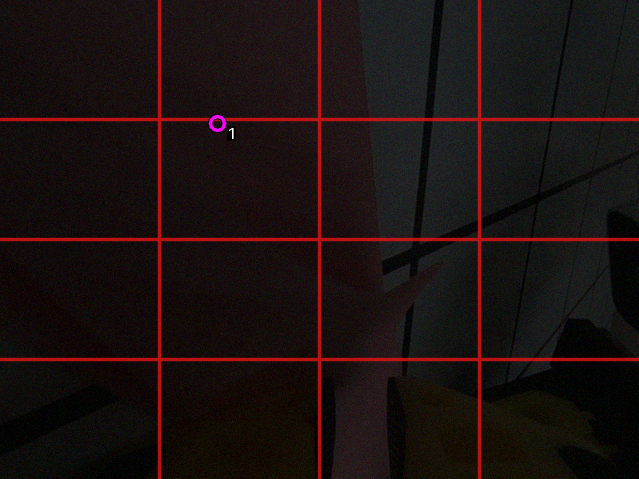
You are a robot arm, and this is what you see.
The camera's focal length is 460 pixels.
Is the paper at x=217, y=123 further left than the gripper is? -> Yes.
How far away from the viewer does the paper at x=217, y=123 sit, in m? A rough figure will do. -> 0.06
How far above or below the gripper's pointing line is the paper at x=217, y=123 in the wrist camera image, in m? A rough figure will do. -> 0.06 up
